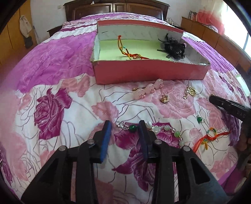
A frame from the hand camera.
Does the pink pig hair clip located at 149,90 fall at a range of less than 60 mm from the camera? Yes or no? no
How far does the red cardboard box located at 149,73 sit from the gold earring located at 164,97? 48 mm
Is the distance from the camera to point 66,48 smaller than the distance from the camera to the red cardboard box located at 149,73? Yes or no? no
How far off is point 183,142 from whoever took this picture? 100 mm
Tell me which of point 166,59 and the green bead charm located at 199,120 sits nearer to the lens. the green bead charm located at 199,120
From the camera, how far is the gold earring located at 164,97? 149 mm
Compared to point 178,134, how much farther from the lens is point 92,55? 28 mm
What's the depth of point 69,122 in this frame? 110 mm
